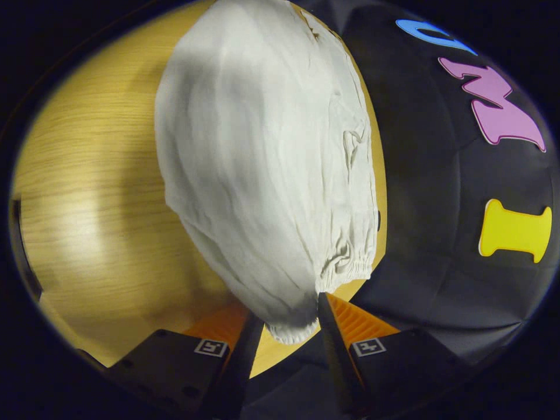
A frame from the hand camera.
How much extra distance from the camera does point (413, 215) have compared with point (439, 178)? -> Just about 9.0 cm.
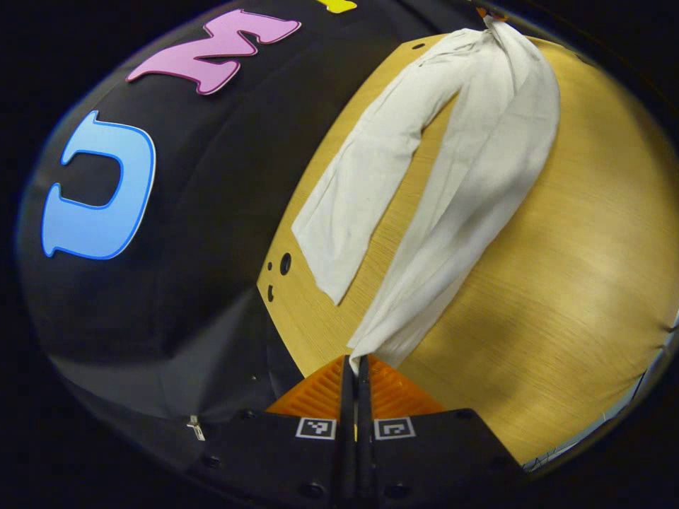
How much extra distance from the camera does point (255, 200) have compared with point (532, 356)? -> Just about 39.4 cm.
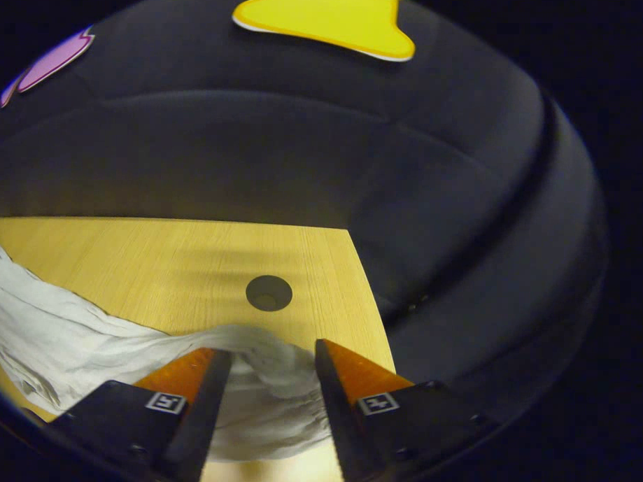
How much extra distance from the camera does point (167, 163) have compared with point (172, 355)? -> Just about 8.9 cm.
